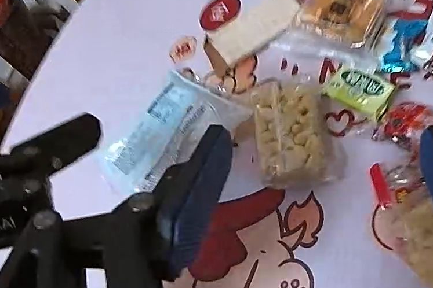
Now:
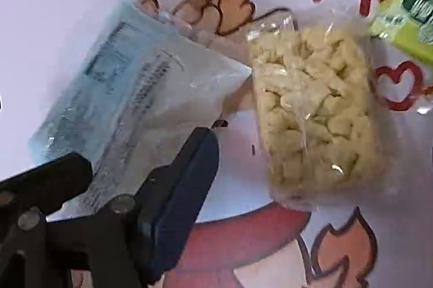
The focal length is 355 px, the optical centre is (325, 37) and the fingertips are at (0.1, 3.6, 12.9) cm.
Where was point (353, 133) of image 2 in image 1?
[307, 143]
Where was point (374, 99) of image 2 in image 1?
[322, 128]
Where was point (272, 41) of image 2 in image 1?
[265, 95]
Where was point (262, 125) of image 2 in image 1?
[258, 141]
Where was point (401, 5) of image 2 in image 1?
[341, 76]
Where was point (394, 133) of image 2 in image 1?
[332, 146]
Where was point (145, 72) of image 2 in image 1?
[189, 111]
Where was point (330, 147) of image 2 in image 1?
[294, 151]
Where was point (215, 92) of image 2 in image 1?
[231, 123]
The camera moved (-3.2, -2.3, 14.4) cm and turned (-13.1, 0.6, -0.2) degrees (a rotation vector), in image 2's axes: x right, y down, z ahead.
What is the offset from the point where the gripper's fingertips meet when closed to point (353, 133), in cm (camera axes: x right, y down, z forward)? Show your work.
In image 1: (307, 143)
Lens distortion: small
Without the rotation = (307, 143) rotated by (13.1, -0.6, 0.2) degrees = (304, 59)
Disparity in y = 59 - 133 = -74 px
Pixels from centre = 59 - 37 = 22 px
Depth = (focal length · move down - pixels from centre · move ahead) / disparity = (355 · (-2.3) - 22 · 14.4) / (-74) = (-816.5 - 316.8) / (-74) = -1133.3 / (-74) = 15.3 cm
Right of the camera ≈ 1.3 cm
Down from the camera ≈ 4.3 cm
Offset = (right, down, depth) - fingertips = (1.3, 4.3, 15.3) - (0.1, 3.6, 12.9) = (1.2, 0.7, 2.4) cm
Would closing now pinch that exact spot? no
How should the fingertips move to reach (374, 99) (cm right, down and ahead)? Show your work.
In image 1: (322, 128)
Lens distortion: small
Without the rotation = (322, 128) rotated by (13.1, -0.6, 0.2) degrees = (318, 45)
Disparity in x = 318 - 374 = -56 px
Pixels from centre = 318 - 325 = -7 px
Depth = (focal length · move right - pixels from centre · move ahead) / disparity = (355 · (-3.2) - (-7) · 14.4) / (-56) = (-1136 - (-100.8)) / (-56) = -1035.2 / (-56) = 18.5 cm
Right of the camera = (x - centre x) · depth / focal length = (374 - 325) · 18.5 / 355 = 2.6 cm
Down from the camera = (y - centre y) · depth / focal length = (99 - 37) · 18.5 / 355 = 3.2 cm
Offset = (right, down, depth) - fingertips = (2.6, 3.2, 18.5) - (0.1, 3.6, 12.9) = (2.5, -0.4, 5.6) cm
Would closing now pinch that exact spot? no
